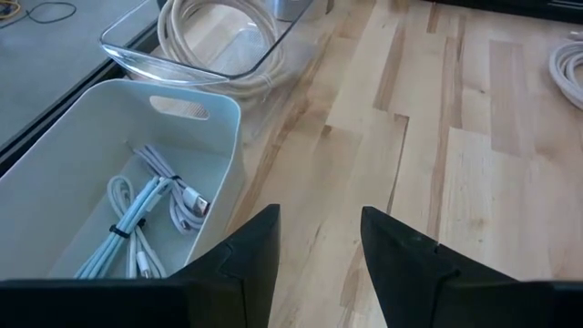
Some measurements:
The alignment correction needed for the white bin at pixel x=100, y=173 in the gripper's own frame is 0.187 m left and 0.042 m down.
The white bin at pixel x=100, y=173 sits 0.267 m from the camera.
